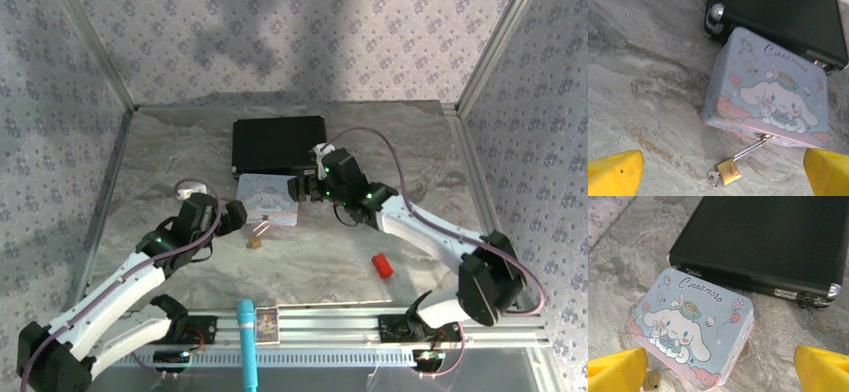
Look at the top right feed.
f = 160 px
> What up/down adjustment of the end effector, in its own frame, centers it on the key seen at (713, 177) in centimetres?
down 12.6 cm
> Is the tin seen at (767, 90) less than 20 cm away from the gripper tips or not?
yes
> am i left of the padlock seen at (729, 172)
yes
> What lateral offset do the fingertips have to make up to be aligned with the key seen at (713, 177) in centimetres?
left 1.2 cm
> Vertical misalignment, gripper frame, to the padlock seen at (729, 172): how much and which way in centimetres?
down 11.4 cm
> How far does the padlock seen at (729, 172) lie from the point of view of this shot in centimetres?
about 21.9 cm
